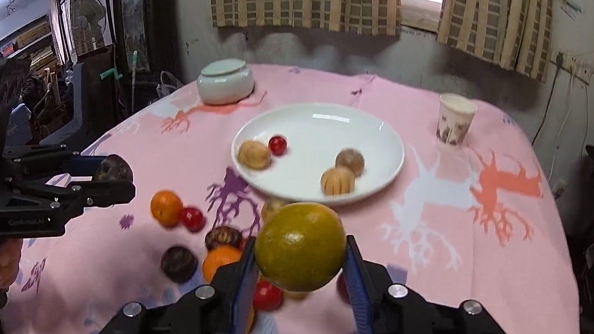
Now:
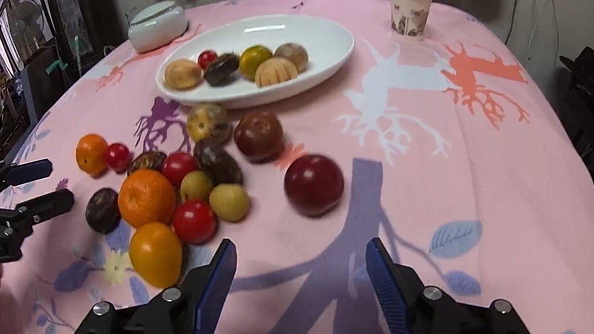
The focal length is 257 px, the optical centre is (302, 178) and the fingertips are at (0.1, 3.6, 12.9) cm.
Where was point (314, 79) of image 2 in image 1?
[369, 193]
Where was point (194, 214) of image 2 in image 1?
[267, 292]
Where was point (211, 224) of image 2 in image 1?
[278, 300]
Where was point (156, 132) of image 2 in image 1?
[229, 205]
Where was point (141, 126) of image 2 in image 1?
[214, 194]
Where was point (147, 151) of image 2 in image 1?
[223, 224]
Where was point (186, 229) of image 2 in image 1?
[260, 301]
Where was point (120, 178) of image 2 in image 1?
[194, 239]
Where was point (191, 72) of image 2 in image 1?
[264, 155]
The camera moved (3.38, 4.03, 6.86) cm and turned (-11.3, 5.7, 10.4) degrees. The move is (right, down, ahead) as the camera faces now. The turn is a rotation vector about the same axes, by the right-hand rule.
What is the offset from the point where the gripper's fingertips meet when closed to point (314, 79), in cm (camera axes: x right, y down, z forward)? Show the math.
In image 1: (369, 193)
Lens distortion: too large to triangulate
Depth by eye ≈ 22.9 cm
Right of the camera ≈ 1.1 cm
Down from the camera ≈ -9.2 cm
From the fingertips = (right, down, depth) - fingertips = (1.1, -9.2, 22.9) - (0.1, 3.6, 12.9) = (1.0, -12.8, 10.0) cm
Between the fingers? no
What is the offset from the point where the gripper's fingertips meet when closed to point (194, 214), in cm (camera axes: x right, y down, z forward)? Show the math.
In image 1: (267, 292)
Lens distortion: too large to triangulate
Depth by eye ≈ 15.6 cm
Right of the camera ≈ -7.1 cm
Down from the camera ≈ 2.4 cm
From the fingertips = (right, down, depth) - fingertips = (-7.1, 2.4, 15.6) - (0.1, 3.6, 12.9) = (-7.2, -1.2, 2.7) cm
Between the fingers? no
